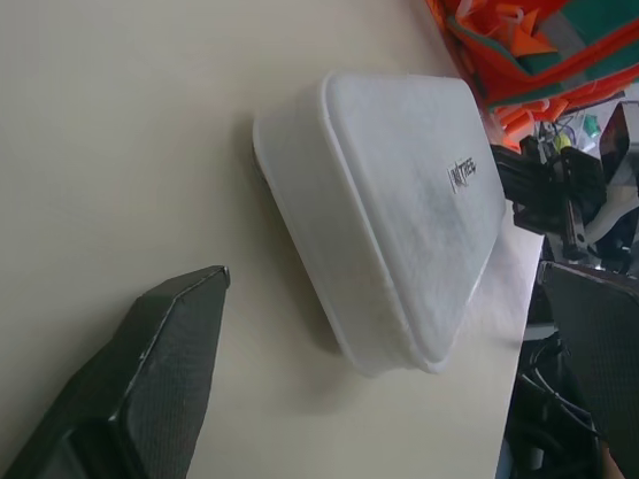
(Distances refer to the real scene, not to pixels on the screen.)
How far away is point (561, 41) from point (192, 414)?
1.223 feet

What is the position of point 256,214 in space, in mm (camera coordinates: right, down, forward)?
(-17, -7, 124)

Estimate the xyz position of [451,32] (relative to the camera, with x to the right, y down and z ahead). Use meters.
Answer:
(0.105, -0.166, 0.360)

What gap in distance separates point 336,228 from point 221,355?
0.039 m

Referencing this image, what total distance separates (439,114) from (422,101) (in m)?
0.016

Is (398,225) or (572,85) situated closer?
(398,225)

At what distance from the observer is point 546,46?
1.122ft

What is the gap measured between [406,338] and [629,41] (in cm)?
31.6

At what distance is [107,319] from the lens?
8.7 cm

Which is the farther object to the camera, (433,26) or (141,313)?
(433,26)

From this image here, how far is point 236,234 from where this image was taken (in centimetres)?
11.7

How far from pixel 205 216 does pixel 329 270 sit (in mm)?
33

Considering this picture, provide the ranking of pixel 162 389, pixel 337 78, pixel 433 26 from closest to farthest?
pixel 162 389 < pixel 337 78 < pixel 433 26

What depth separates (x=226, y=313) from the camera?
0.109m

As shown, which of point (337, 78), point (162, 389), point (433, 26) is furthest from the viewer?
point (433, 26)

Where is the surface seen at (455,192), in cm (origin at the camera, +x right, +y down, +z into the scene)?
(4.8, -1.7, 15.9)

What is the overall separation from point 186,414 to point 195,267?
3.8 centimetres

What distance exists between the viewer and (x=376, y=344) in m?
0.111

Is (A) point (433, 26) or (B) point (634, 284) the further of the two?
(A) point (433, 26)

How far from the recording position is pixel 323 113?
0.100 meters

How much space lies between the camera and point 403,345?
0.349ft

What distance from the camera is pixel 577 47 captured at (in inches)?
12.88

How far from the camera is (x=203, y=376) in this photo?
0.084 m
